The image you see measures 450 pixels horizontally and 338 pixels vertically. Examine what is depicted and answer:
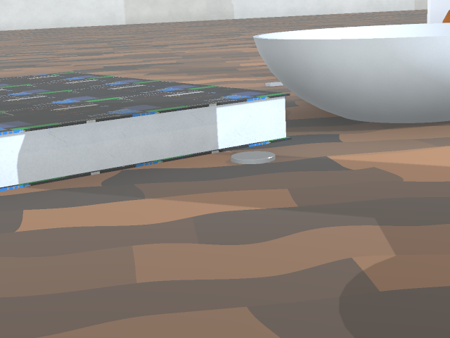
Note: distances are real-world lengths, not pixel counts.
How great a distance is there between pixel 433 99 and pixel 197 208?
0.163 meters

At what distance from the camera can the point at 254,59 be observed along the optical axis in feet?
2.921

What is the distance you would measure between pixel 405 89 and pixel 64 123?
6.19 inches

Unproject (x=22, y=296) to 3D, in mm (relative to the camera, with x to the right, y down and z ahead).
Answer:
(-46, 29, 178)

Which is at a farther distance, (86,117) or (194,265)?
(86,117)

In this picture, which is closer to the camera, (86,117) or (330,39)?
(86,117)

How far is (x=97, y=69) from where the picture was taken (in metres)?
0.855

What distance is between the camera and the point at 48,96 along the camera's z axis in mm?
396

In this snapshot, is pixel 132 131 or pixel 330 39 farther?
pixel 330 39

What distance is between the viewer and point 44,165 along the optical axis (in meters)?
0.295

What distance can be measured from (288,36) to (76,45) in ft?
3.539

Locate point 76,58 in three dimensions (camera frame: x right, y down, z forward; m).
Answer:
(-0.206, -0.154, 1.082)

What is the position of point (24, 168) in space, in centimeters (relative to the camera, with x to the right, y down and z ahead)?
(-7.5, 0.0, 29.1)

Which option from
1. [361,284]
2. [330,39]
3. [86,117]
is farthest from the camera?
[330,39]

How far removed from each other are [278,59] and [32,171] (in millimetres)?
148

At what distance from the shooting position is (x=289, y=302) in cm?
16.7

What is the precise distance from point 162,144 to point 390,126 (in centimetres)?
12.5

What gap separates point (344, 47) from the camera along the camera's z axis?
35.3 cm

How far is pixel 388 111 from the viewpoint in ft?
1.239

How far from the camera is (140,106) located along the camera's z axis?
0.336 meters

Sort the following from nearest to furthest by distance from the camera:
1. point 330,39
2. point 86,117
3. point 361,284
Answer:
point 361,284
point 86,117
point 330,39

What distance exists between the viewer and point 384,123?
1.299 ft

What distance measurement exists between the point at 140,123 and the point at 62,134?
0.034 metres
